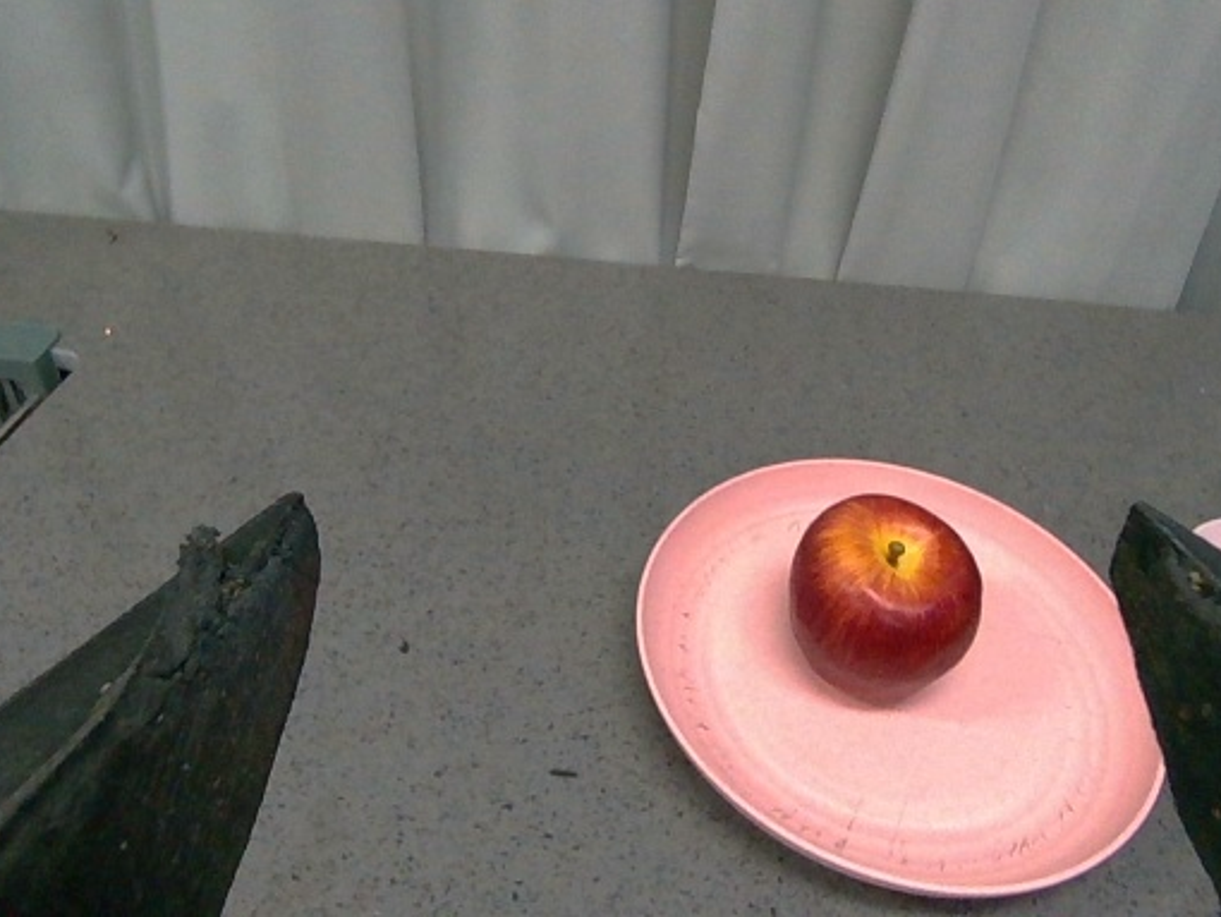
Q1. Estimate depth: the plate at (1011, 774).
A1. The distance from the camera to the plate at (1011, 774) is 0.389m.

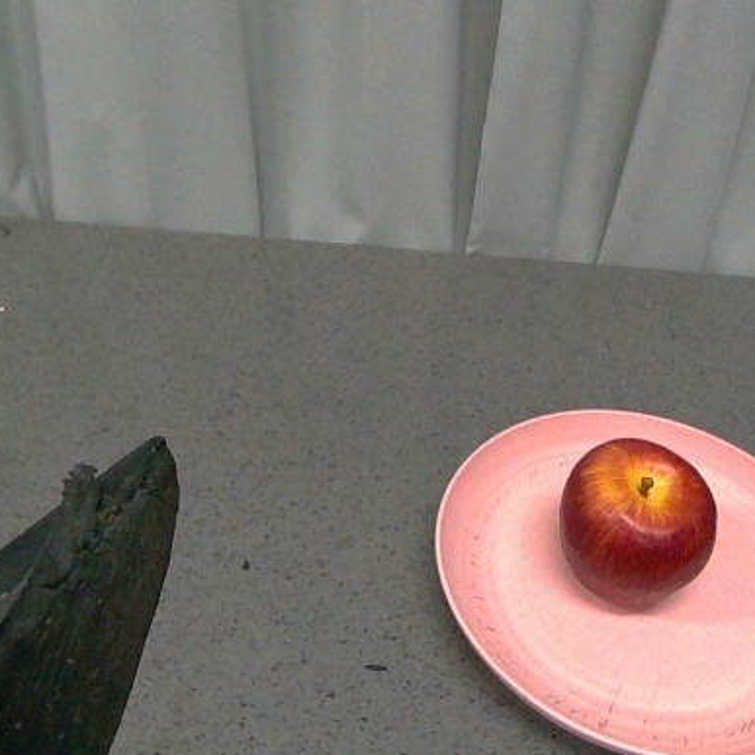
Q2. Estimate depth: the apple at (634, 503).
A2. The distance from the camera to the apple at (634, 503) is 0.384m.

